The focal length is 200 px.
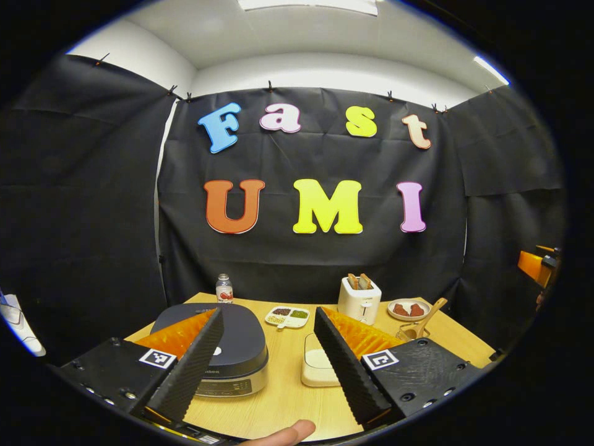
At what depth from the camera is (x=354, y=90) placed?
97.5 cm

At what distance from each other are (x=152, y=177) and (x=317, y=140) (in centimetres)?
88.5

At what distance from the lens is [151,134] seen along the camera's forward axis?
0.741m

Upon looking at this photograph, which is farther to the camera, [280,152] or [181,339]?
[280,152]

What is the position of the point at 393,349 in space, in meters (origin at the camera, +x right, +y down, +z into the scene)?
(0.049, 0.068, 0.067)

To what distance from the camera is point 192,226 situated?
0.870 m

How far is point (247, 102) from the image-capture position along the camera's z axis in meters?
0.922

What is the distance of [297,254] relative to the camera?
0.886 meters

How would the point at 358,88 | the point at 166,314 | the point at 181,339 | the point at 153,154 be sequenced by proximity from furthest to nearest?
the point at 358,88, the point at 153,154, the point at 166,314, the point at 181,339

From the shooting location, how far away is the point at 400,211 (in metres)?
0.883

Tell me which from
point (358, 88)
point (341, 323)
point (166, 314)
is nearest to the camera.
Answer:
point (341, 323)

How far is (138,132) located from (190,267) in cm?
86.6

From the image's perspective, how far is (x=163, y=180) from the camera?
87.0 centimetres

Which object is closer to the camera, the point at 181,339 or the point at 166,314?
the point at 181,339

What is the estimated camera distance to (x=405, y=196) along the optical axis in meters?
0.882

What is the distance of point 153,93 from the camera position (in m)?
0.658

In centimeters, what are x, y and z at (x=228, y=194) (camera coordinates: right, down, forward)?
(-32.7, -15.4, 89.3)

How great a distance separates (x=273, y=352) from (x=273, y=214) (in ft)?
2.133

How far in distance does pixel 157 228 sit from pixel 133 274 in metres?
0.319

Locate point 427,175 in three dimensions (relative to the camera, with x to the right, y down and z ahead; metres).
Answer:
(0.714, -0.286, 0.873)

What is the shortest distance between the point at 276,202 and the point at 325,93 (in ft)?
2.681

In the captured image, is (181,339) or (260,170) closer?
(181,339)

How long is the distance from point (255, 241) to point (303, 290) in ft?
1.120
